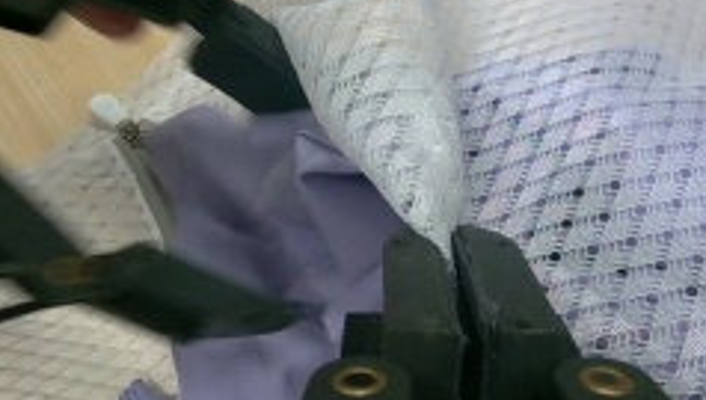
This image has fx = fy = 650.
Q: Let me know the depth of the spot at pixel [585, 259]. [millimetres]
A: 143 mm
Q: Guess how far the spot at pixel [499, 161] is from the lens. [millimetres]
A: 159 mm
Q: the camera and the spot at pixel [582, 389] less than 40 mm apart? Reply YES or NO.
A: NO
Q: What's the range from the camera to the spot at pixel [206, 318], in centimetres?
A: 14 cm
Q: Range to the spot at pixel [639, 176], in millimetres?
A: 154 mm
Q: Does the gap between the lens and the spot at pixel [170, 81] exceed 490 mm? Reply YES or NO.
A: NO
